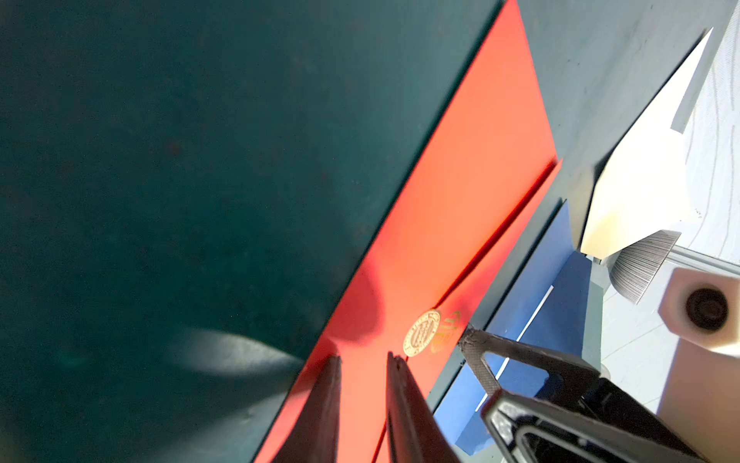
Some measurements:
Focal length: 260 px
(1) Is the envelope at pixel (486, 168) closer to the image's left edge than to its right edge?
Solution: no
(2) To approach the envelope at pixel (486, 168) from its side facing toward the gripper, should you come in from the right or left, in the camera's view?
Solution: left
